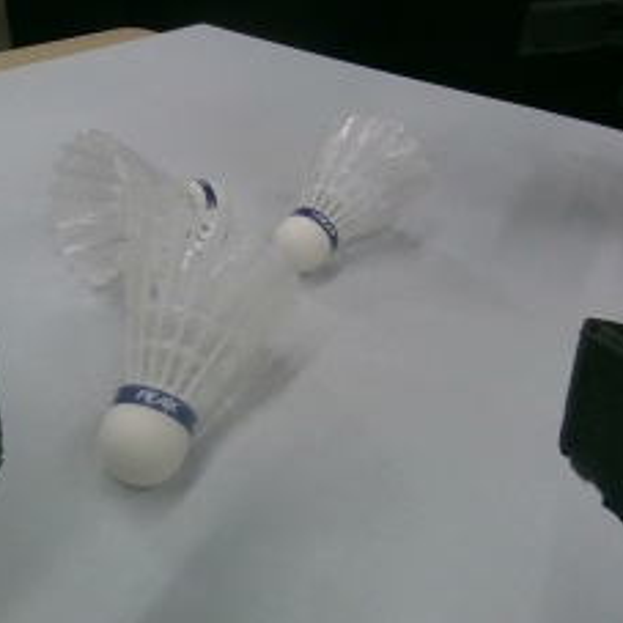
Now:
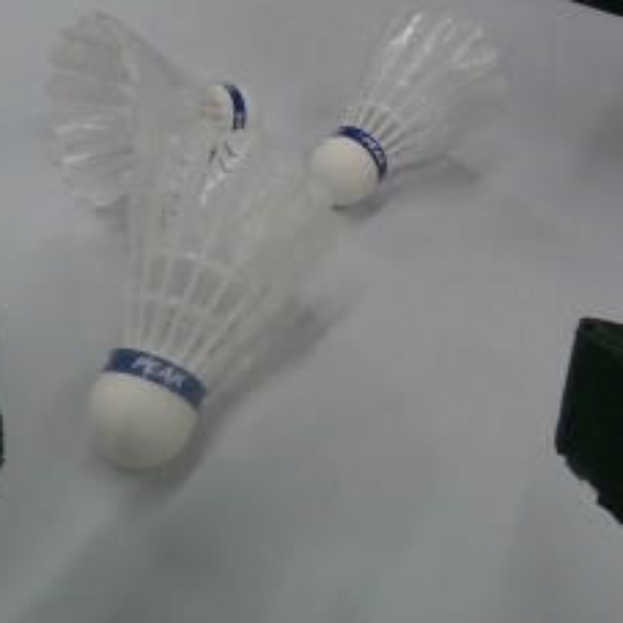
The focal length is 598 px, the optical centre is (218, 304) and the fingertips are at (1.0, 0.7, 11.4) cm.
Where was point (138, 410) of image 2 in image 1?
[141, 432]
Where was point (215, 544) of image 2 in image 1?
[212, 547]
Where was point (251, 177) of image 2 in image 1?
[222, 244]
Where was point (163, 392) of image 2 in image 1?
[162, 417]
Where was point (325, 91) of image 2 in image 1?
[284, 183]
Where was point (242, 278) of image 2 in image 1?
[221, 323]
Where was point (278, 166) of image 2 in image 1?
[243, 235]
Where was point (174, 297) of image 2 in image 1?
[166, 341]
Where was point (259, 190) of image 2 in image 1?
[229, 254]
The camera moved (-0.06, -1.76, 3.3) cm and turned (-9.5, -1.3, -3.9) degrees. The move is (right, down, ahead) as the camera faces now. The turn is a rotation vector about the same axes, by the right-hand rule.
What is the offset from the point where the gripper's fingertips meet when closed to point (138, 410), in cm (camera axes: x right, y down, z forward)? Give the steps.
Same point in image 1: (141, 432)
Lens distortion: small
With the camera's turn undone = (141, 432) rotated by (9.5, 1.3, 3.9) degrees = (151, 326)
Disparity in y = 326 - 410 = -84 px
Pixels from centre = 326 - 304 = 22 px
Depth = (focal length * move down - pixels from centre * move ahead) / disparity = (598 * (-1.76) - 22 * 3.3) / (-84) = (-1052.48 - 72.6) / (-84) = -1125.08 / (-84) = 13.4 cm
Right of the camera = (x - centre x) * depth / focal length = (138 - 218) * 13.4 / 598 = -1.8 cm
Down from the camera = (y - centre y) * depth / focal length = (410 - 304) * 13.4 / 598 = 2.4 cm
Offset = (right, down, depth) - fingertips = (-1.8, 2.4, 13.4) - (1.0, 0.7, 11.4) = (-2.8, 1.7, 2.0) cm
Between the fingers? no
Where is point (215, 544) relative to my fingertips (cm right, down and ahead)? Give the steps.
Same point in image 1: (212, 547)
Lens distortion: small
With the camera's turn undone = (212, 547) rotated by (9.5, 1.3, 3.9) degrees = (213, 437)
Disparity in y = 437 - 544 = -107 px
Pixels from centre = 437 - 304 = 133 px
Depth = (focal length * move down - pixels from centre * move ahead) / disparity = (598 * (-1.76) - 133 * 3.3) / (-107) = (-1052.48 - 438.9) / (-107) = -1491.38 / (-107) = 13.9 cm
Right of the camera = (x - centre x) * depth / focal length = (215 - 218) * 13.9 / 598 = -0.1 cm
Down from the camera = (y - centre y) * depth / focal length = (544 - 304) * 13.9 / 598 = 5.6 cm
Offset = (right, down, depth) - fingertips = (-0.1, 5.6, 13.9) - (1.0, 0.7, 11.4) = (-1.1, 4.9, 2.5) cm
Between the fingers? no
